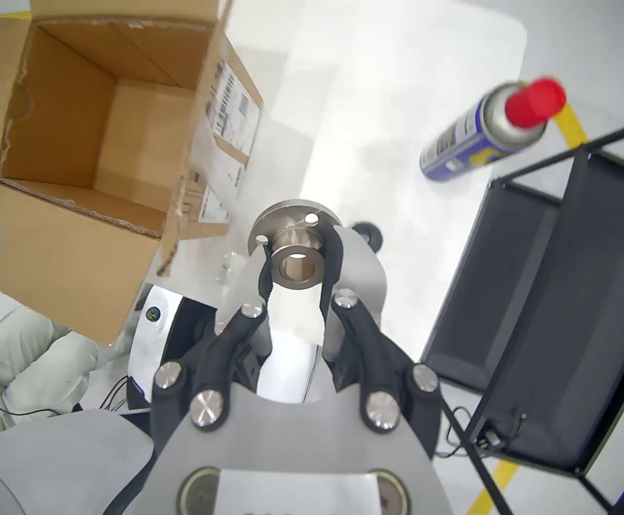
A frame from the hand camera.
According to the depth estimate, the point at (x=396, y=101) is 35.0 cm from the camera.
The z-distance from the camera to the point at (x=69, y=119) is 36.2 cm.
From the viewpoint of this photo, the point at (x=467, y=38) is 32.6 cm away.
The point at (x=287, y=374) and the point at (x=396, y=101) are 71.8 cm apart.
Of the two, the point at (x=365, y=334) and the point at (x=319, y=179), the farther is the point at (x=319, y=179).
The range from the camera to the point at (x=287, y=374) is 68.3 cm.
